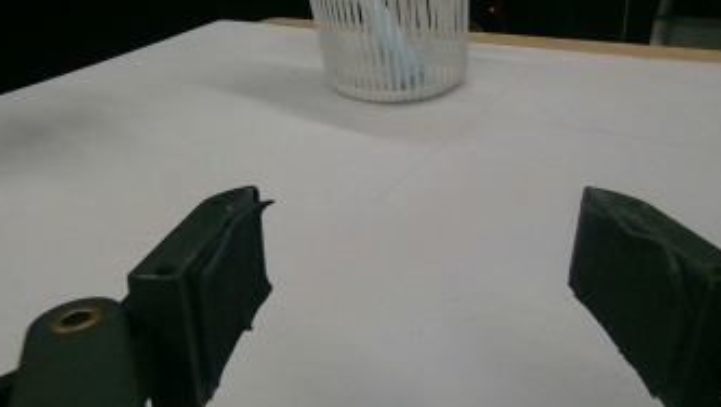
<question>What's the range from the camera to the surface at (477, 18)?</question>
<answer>175.9cm</answer>
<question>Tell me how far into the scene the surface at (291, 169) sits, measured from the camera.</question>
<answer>30.9cm</answer>
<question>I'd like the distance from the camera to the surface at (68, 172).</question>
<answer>35.2cm</answer>
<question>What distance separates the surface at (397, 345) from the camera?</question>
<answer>18.3cm</answer>
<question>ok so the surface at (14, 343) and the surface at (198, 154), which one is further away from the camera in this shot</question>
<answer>The surface at (198, 154)</answer>
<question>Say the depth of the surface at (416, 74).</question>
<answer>35.8cm</answer>
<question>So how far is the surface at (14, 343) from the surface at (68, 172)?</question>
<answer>17.2cm</answer>
